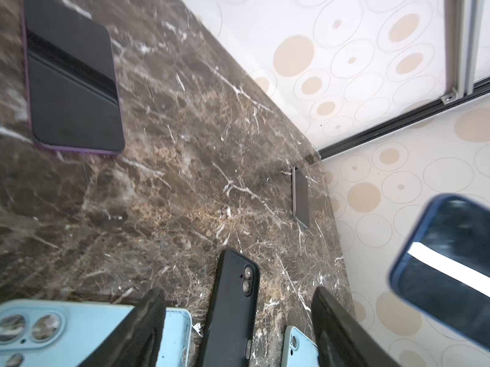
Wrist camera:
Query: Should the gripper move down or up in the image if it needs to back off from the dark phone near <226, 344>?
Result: Up.
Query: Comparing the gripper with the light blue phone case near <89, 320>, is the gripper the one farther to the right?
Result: Yes.
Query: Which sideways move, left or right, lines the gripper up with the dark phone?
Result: Left.
